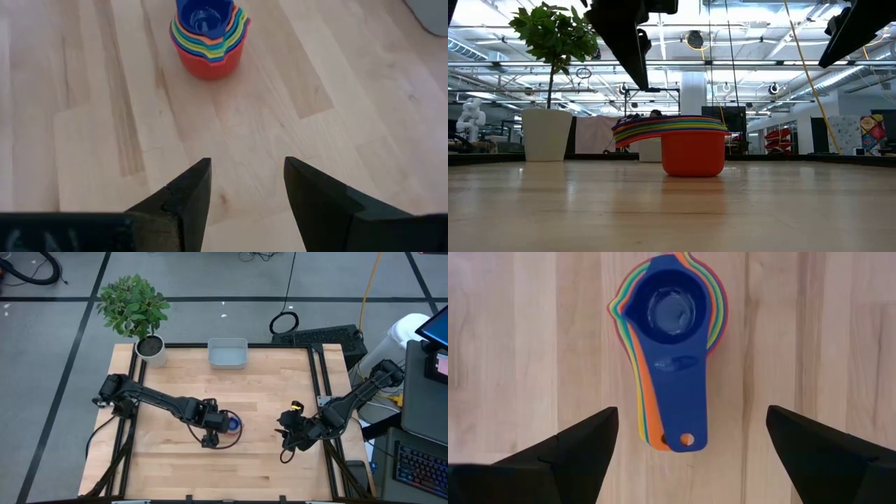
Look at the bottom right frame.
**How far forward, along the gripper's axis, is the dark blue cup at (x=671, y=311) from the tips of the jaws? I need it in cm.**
7.1 centimeters

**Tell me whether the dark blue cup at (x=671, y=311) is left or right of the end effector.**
left

